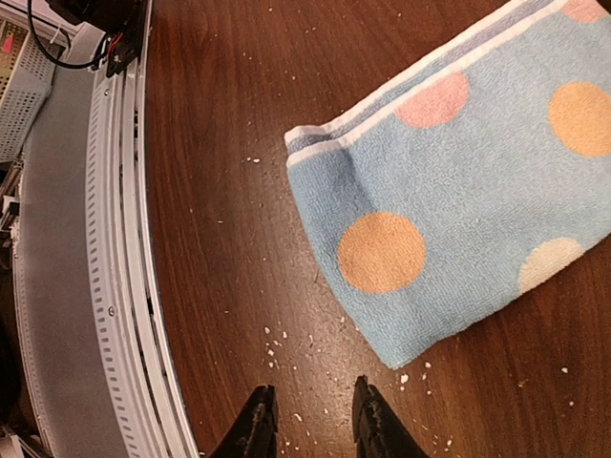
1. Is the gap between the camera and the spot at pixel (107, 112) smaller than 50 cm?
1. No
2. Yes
2.
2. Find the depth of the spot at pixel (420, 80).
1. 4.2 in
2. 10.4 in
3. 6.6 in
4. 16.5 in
3.
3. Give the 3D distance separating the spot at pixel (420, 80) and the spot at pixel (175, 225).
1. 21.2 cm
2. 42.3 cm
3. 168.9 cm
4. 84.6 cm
1.
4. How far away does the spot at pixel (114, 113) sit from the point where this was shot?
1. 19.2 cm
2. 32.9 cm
2.
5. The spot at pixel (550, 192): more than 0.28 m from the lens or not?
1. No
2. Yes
1.
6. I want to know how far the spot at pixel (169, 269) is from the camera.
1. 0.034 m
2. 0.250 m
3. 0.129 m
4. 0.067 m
2.
